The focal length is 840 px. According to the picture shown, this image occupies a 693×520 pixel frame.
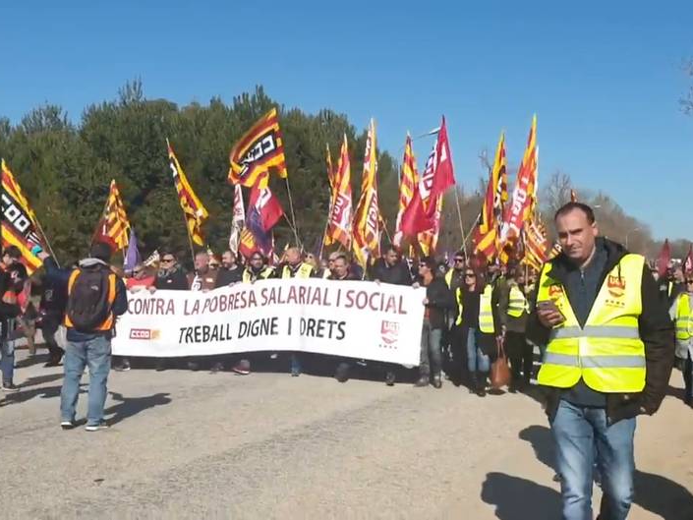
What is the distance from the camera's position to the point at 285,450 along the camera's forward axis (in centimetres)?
736

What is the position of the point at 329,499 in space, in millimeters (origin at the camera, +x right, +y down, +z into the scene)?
(-117, 1679, 5874)

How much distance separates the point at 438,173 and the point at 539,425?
7.53m

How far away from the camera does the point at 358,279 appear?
41.5ft

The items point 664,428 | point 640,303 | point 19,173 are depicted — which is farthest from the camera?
point 19,173

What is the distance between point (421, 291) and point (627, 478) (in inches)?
294

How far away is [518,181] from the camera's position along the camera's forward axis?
16.2 m

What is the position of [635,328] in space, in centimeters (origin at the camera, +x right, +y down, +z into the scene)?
(140, 33, 407)

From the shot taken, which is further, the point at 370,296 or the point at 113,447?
the point at 370,296

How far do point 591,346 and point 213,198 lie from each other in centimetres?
3440

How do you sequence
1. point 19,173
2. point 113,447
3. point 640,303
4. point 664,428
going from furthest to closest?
point 19,173, point 664,428, point 113,447, point 640,303

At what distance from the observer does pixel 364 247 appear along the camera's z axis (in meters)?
16.1

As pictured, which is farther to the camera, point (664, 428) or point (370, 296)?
point (370, 296)

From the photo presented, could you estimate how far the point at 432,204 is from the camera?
15.6 m

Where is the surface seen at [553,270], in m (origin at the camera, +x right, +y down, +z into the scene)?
(1.05, 0.05, 4.28)

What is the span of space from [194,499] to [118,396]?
4865 millimetres

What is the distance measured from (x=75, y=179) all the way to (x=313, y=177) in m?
10.6

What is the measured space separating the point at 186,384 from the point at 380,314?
2.85 m

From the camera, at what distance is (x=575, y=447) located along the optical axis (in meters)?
4.09

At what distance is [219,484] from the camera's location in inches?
245

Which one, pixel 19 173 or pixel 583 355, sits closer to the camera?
pixel 583 355

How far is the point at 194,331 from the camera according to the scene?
42.2ft

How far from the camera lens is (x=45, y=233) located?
35014 mm
